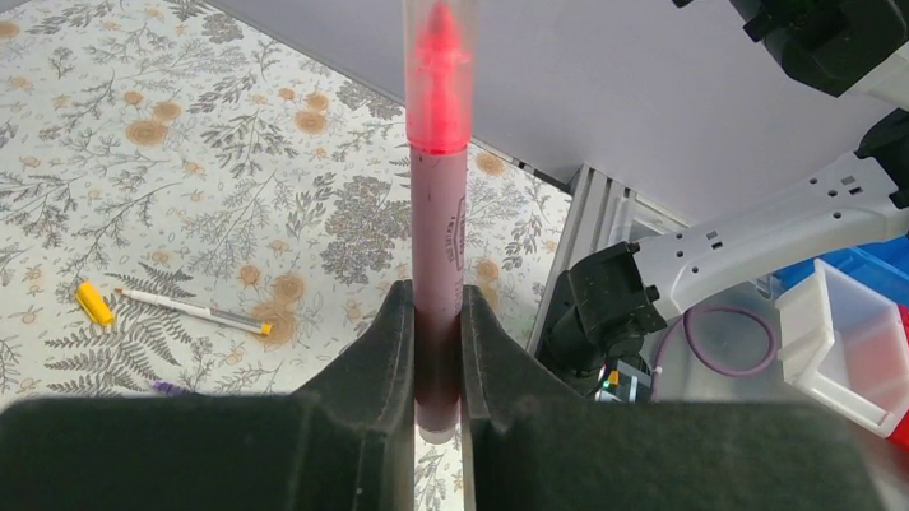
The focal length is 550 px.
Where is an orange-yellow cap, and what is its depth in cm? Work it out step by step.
Position in the image: (94, 302)
Opposite edges: (80, 283), (107, 325)
Size in pixels = √((107 - 80)² + (325 - 283)²) = 50 px
Physical size ≈ 4.3 cm
Depth = focal length · physical size / size in pixels = 550 · 4.3 / 50 = 47.3 cm
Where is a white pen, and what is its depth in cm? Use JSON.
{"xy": [195, 311], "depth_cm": 48.0}
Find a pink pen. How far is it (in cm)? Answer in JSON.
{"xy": [437, 232], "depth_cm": 10.8}
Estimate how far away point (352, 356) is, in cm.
9.5
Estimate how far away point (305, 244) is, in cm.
56.8
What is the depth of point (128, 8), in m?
0.695
